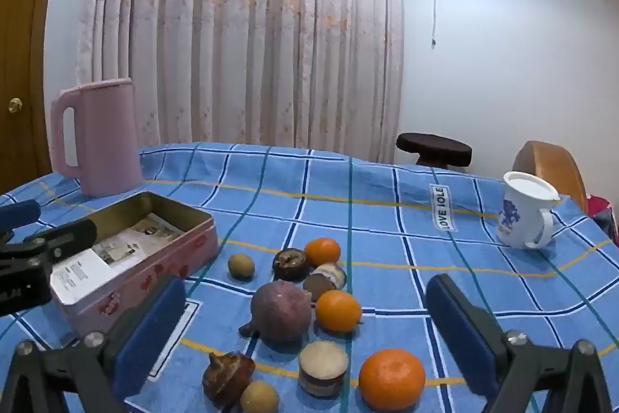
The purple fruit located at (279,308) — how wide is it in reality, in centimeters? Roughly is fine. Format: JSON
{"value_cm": 5}
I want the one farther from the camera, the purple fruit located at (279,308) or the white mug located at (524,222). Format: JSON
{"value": "white mug"}
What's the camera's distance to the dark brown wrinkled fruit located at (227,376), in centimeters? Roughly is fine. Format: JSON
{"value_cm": 15}
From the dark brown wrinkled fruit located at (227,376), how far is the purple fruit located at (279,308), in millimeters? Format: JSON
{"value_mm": 65}
